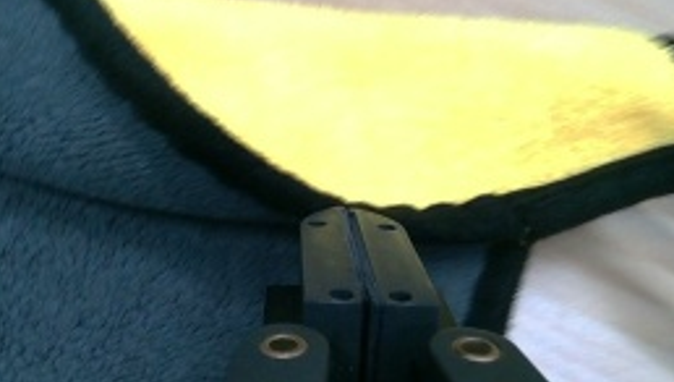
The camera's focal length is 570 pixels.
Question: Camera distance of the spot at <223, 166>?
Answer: 0.108 metres

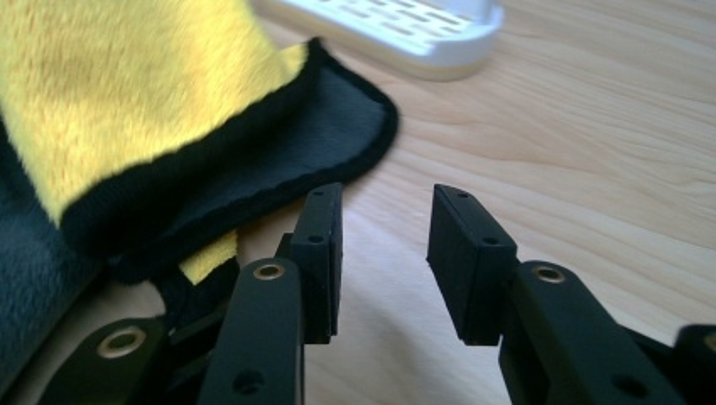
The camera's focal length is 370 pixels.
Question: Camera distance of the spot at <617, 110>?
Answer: 0.195 metres

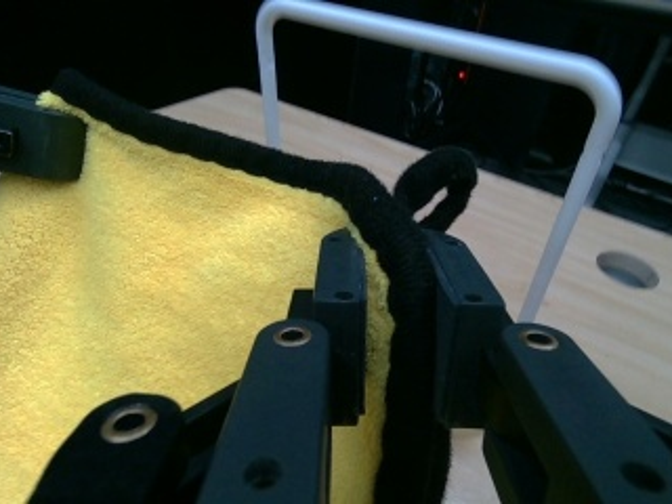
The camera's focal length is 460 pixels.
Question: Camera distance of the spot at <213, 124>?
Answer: 0.552 metres

